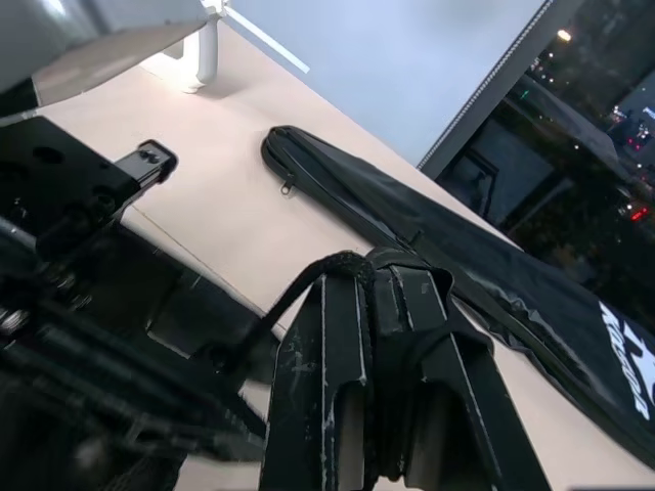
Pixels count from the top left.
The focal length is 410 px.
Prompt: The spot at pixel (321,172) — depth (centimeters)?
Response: 40.9 cm

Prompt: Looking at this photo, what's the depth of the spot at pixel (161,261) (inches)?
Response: 5.1 in

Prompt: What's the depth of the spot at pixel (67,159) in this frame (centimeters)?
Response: 10.6 cm

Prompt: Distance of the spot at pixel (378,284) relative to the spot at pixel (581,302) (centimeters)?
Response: 51.2 cm

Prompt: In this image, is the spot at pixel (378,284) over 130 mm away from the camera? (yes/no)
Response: no

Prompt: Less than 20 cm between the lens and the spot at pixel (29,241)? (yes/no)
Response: yes

